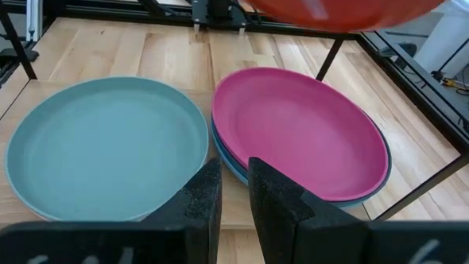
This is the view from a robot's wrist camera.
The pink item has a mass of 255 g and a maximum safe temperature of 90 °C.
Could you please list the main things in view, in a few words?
Plates, wooden table, black frame, black gripper
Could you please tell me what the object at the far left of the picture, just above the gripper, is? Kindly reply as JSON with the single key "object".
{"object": "plate"}
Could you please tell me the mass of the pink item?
255 g
How close are the fingertips to the blue plate at [234, 168], distance-wise in centimetres?
15.6 cm
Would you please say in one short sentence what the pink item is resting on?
The pink item is resting on a blue plate.
